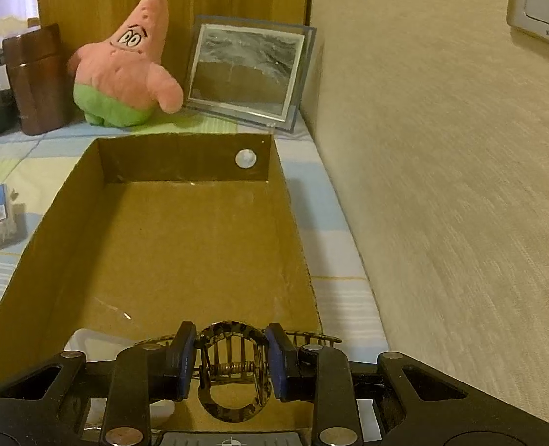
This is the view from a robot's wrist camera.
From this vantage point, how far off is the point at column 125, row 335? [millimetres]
About 261 mm.
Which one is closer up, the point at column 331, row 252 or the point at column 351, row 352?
The point at column 351, row 352.
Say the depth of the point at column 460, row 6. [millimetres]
About 181 mm.
